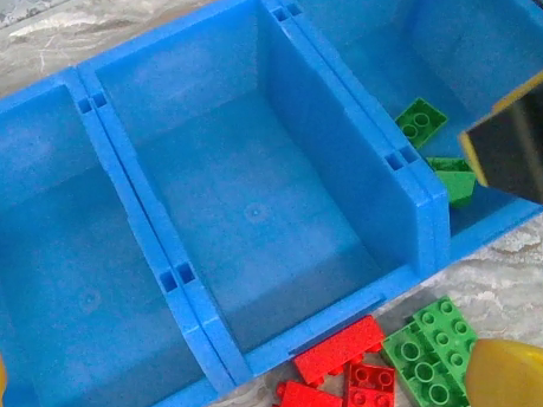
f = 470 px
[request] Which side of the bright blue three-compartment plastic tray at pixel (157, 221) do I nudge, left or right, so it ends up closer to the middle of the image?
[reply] left
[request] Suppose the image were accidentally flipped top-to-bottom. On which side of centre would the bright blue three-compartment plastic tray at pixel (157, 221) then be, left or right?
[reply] left
